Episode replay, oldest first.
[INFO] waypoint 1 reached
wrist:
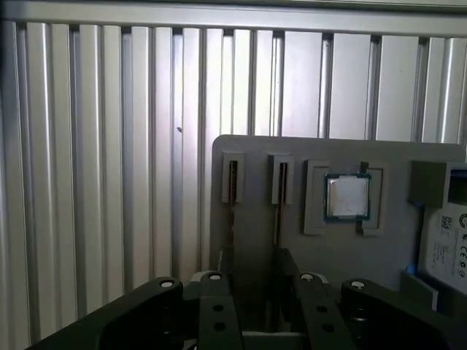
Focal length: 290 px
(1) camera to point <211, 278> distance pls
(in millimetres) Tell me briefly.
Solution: 119 mm from the camera.
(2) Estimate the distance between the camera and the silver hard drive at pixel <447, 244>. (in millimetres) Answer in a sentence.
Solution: The camera is 205 mm from the silver hard drive at pixel <447, 244>.
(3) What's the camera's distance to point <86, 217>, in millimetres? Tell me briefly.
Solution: Estimated at 236 mm.
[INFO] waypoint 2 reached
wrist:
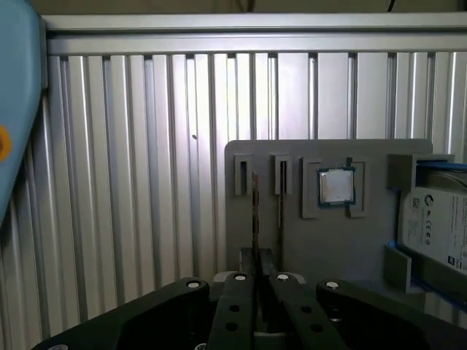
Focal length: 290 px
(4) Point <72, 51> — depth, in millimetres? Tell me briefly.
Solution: That's 270 mm.
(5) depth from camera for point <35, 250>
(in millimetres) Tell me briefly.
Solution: The camera is 287 mm from point <35, 250>.
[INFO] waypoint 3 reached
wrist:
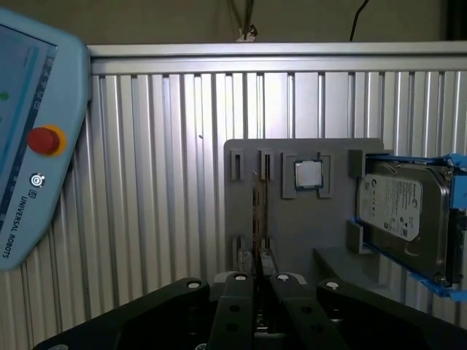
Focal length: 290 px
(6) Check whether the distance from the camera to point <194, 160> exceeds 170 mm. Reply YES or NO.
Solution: YES
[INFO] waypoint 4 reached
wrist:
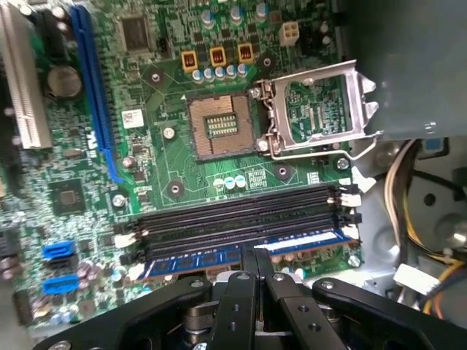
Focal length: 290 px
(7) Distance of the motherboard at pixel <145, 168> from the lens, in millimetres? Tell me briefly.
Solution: Close to 194 mm.
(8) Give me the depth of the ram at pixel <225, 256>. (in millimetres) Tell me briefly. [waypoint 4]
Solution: The depth is 186 mm.
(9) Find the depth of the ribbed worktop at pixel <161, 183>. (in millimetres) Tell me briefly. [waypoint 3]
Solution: Looks like 374 mm.
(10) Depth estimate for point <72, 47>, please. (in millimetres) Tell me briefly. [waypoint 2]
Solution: Estimated at 270 mm.
